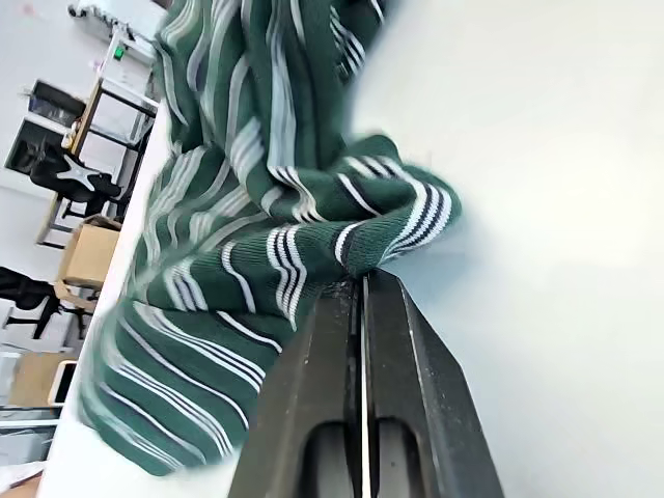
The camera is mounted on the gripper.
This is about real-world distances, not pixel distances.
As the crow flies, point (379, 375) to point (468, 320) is 46 mm.
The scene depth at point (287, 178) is 138 mm.
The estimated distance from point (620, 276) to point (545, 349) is 25 mm.
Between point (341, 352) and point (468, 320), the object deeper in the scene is point (468, 320).
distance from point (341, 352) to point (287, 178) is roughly 98 mm
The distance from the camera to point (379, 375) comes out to 57 mm.
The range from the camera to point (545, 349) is 80 mm.
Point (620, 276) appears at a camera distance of 75 mm.
